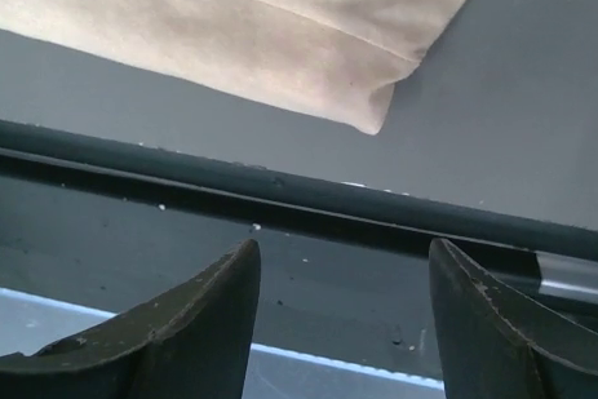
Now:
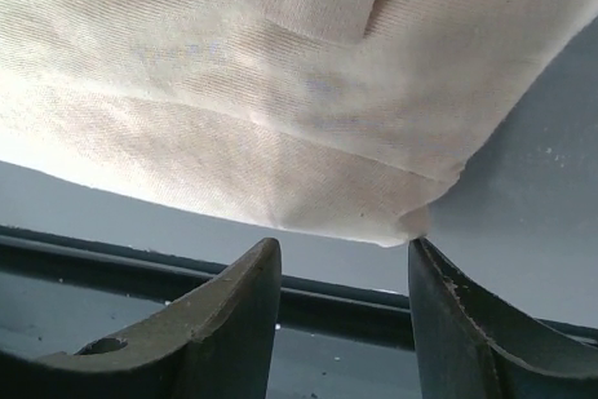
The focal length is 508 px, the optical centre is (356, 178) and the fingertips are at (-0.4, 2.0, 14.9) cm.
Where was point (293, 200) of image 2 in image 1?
[299, 74]
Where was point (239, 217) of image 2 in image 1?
[251, 93]
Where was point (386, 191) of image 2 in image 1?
[370, 65]
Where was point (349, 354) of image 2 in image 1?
[316, 255]
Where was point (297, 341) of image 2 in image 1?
[272, 244]
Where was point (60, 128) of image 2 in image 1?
[122, 10]
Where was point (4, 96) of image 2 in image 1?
out of view
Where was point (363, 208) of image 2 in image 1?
[352, 78]
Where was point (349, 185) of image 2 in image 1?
[343, 60]
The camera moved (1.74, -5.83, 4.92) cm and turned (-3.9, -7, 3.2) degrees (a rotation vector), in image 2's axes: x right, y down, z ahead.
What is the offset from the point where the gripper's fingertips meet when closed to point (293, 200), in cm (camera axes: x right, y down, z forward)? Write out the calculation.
Match in image 1: (299, 74)
Lens distortion: small
Without the rotation = (299, 74) rotated by (3.9, 7, -3.2) degrees = (354, 40)
Shift in y = 40 − 200 = -160 px
Pixels from centre = 40 − 178 = -138 px
Depth = (focal length × move down − pixels from centre × move ahead) / shift = (508 × (-5.83) − (-138) × 4.92) / (-160) = (-2961.64 − (-678.96)) / (-160) = -2282.68 / (-160) = 14.3 cm
Right of the camera = (x − centre x) × depth / focal length = (293 − 356) × 14.3 / 508 = -1.8 cm
Down from the camera = (y − centre y) × depth / focal length = (200 − 178) × 14.3 / 508 = 0.6 cm
Offset = (right, down, depth) − fingertips = (-1.8, 0.6, 14.3) − (-0.4, 2.0, 14.9) = (-1.4, -1.4, -0.6) cm
Between the fingers? maybe
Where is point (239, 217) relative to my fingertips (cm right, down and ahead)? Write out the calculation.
Match in image 1: (251, 93)
Lens distortion: small
Without the rotation = (251, 93) rotated by (3.9, 7, -3.2) degrees = (308, 63)
Shift in y = 63 − 217 = -154 px
Pixels from centre = 63 − 178 = -115 px
Depth = (focal length × move down − pixels from centre × move ahead) / shift = (508 × (-5.83) − (-115) × 4.92) / (-154) = (-2961.64 − (-565.8)) / (-154) = -2395.84 / (-154) = 15.6 cm
Right of the camera = (x − centre x) × depth / focal length = (239 − 356) × 15.6 / 508 = -3.6 cm
Down from the camera = (y − centre y) × depth / focal length = (217 − 178) × 15.6 / 508 = 1.2 cm
Offset = (right, down, depth) − fingertips = (-3.6, 1.2, 15.6) − (-0.4, 2.0, 14.9) = (-3.2, -0.8, 0.7) cm
Between the fingers? maybe
